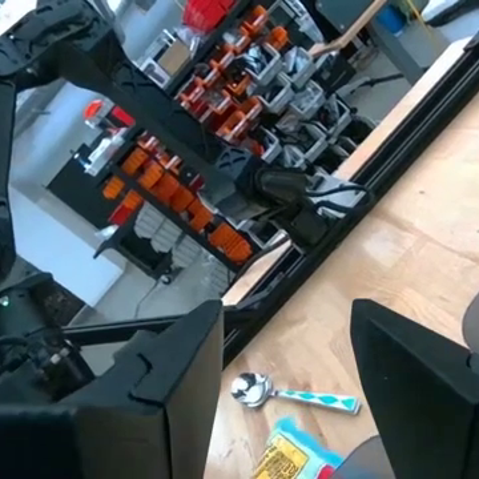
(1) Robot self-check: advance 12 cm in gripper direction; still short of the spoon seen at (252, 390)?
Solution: yes
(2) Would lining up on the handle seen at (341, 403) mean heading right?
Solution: yes
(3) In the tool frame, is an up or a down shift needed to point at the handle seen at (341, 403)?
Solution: down
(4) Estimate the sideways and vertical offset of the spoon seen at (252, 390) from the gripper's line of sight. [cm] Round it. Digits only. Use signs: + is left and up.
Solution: 0, -25
